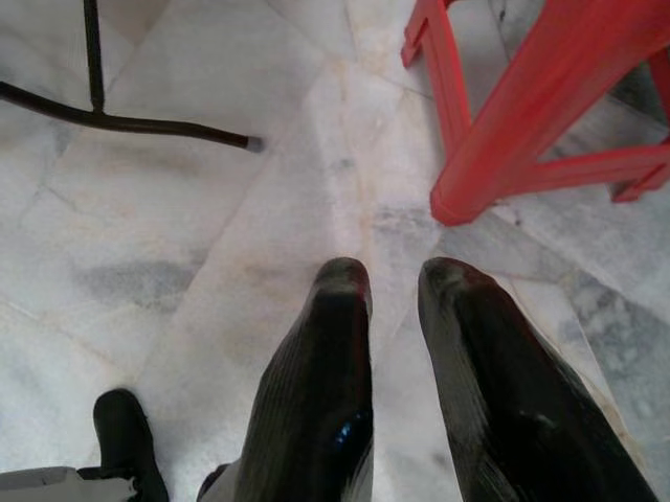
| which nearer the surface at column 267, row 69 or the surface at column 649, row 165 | the surface at column 649, row 165 |
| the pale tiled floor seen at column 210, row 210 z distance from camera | 28 inches |
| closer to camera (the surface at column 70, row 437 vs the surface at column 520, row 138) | the surface at column 520, row 138 |
